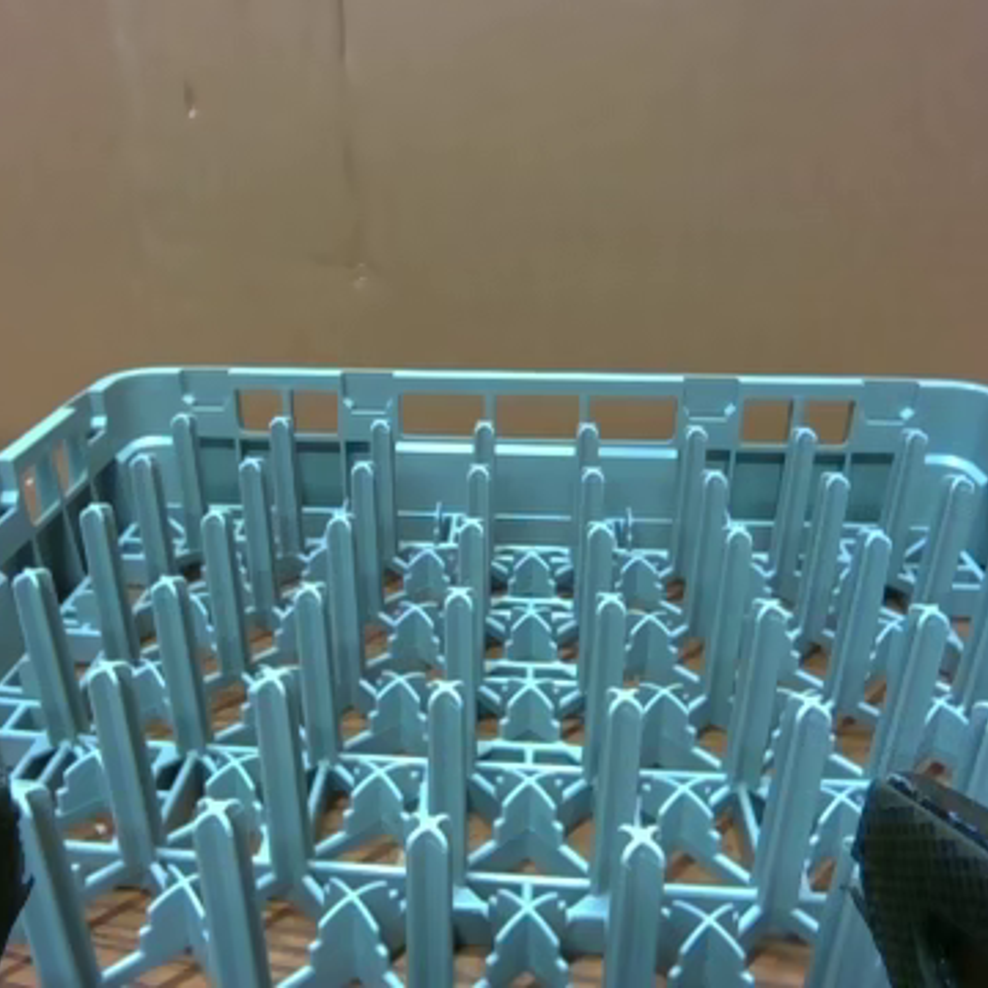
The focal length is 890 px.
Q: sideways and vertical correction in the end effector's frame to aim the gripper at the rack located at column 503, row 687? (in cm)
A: 2.5 centimetres right / 16.0 centimetres down
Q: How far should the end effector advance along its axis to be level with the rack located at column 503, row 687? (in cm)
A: 23.5 centimetres
